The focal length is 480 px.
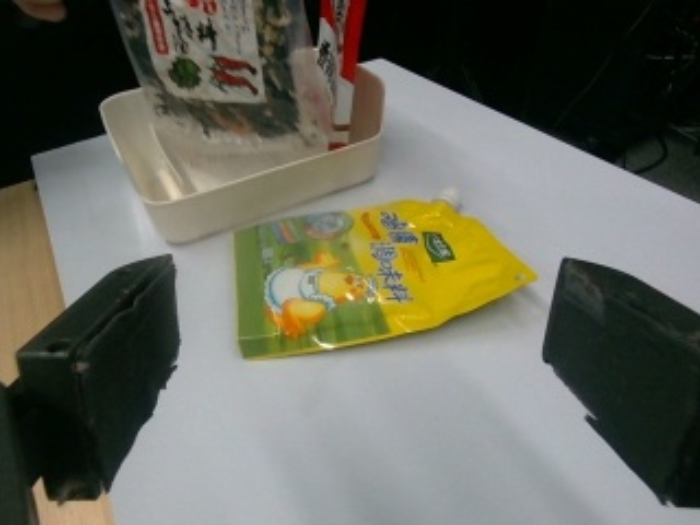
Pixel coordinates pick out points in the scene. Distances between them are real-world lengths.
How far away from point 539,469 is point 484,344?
3.28 inches

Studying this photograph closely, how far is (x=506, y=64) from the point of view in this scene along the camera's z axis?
1.550 meters

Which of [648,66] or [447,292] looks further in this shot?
[648,66]

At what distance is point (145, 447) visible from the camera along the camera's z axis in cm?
26.7

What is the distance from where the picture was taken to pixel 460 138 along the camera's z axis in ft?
1.717

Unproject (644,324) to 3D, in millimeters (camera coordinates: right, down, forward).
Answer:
(43, 9, 73)

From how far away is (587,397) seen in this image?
0.086 meters

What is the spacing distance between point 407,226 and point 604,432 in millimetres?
315

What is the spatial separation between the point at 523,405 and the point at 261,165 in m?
0.283

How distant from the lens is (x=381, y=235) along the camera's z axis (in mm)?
375

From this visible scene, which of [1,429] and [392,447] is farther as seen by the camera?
[392,447]

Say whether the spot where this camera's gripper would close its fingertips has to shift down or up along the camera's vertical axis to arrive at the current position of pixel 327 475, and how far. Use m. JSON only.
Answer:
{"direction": "down", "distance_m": 0.106}

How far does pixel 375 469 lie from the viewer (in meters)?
0.257

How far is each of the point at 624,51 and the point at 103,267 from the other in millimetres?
1489

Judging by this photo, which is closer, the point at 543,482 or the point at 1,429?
the point at 1,429

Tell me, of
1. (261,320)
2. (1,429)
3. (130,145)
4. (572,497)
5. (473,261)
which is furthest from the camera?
(130,145)

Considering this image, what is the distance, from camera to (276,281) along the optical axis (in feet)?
1.104

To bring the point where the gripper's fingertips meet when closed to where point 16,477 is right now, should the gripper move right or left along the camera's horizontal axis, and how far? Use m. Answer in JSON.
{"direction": "left", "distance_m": 0.033}

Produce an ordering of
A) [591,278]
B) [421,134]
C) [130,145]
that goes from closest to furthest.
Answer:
[591,278] < [130,145] < [421,134]

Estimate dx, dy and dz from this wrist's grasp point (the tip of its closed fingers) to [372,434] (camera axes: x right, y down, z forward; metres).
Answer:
(0.013, 0.089, 0.159)

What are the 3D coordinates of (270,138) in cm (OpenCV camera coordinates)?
(-6.8, -10.5, 39.9)

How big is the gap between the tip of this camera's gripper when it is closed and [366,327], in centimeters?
20.4

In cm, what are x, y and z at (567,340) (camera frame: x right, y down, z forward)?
(4.0, 1.4, 9.0)

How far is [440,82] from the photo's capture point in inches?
64.04

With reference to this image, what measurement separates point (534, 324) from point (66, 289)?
355 millimetres

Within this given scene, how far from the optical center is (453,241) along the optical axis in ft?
1.241

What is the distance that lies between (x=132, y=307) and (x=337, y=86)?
34.2cm
